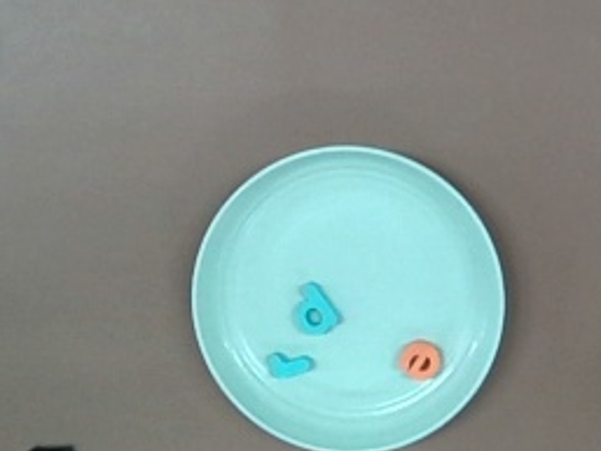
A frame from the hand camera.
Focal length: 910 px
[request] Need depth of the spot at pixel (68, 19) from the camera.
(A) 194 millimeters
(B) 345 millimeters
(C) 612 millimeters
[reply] C
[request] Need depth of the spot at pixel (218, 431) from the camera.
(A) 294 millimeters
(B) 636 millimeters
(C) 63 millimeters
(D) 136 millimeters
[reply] B
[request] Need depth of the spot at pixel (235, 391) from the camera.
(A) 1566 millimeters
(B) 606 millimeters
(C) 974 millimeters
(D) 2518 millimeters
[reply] B
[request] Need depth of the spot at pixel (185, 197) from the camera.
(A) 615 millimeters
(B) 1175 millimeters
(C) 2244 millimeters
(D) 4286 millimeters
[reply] A
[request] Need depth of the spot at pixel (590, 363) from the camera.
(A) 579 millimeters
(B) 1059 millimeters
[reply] A
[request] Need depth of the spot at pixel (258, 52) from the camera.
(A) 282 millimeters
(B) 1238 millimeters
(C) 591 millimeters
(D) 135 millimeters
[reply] C
